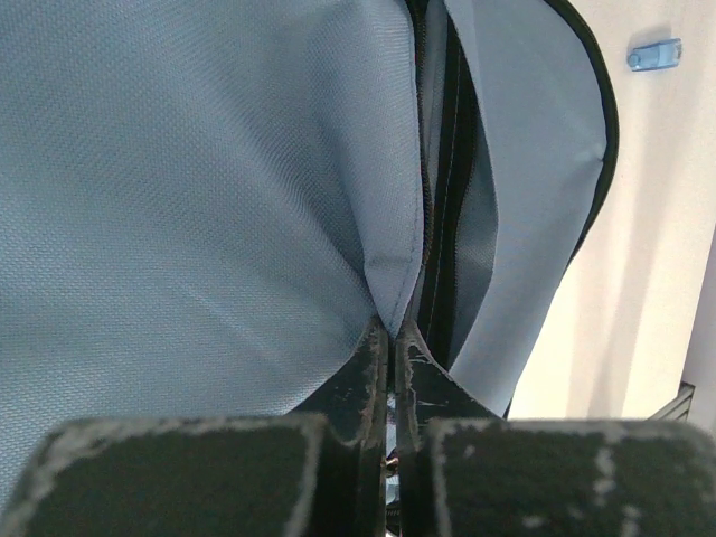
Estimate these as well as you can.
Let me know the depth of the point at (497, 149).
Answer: About 26.1 cm
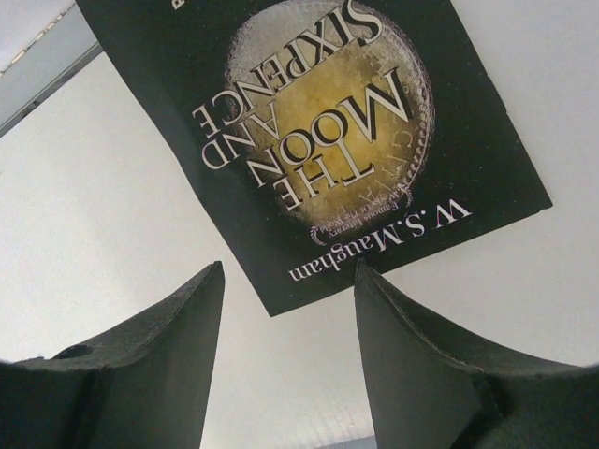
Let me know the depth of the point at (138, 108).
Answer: About 16.2 cm
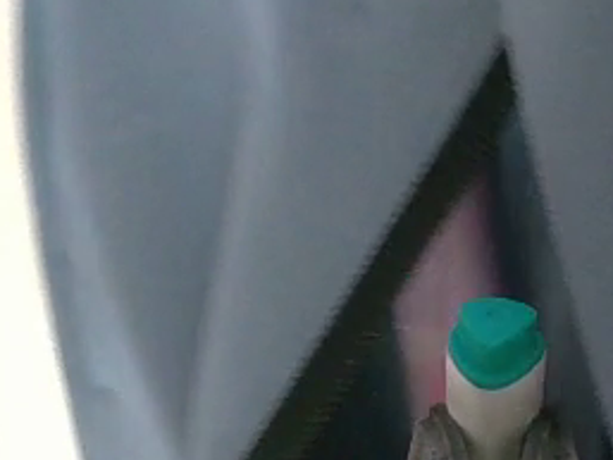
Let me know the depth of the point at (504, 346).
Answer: About 12.4 cm
